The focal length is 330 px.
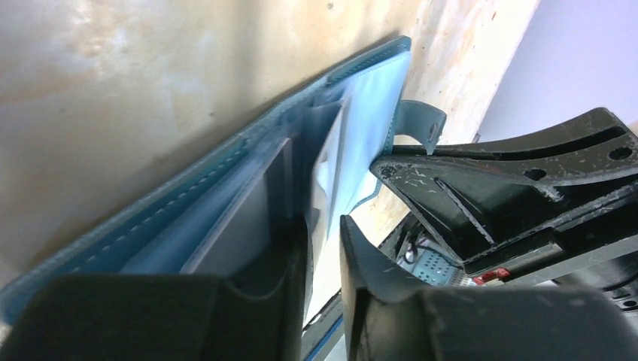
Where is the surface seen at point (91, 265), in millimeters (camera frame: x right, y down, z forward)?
(-49, 18, 67)

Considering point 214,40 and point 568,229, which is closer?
point 214,40

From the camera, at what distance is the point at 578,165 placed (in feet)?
0.488

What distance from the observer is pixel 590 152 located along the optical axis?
0.496 ft

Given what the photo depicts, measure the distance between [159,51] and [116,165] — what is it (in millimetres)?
25

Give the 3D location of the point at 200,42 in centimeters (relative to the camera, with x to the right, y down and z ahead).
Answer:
(-2.7, -3.0, 7.1)

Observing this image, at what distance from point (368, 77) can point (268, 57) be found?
5.4cm

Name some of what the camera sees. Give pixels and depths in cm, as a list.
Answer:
- silvery card [329,173]: 13.0 cm

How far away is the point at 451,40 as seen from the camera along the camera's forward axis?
0.722 ft

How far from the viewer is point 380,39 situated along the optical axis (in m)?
0.137

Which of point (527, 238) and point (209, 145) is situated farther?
point (527, 238)

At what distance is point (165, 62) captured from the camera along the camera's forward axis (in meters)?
0.066

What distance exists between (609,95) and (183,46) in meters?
0.716

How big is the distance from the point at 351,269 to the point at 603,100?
2.257 feet

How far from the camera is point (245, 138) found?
91 mm

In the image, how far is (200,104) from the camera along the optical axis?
7.8 centimetres

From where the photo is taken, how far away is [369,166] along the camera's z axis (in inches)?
7.17

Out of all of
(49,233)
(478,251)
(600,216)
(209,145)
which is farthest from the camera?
(478,251)
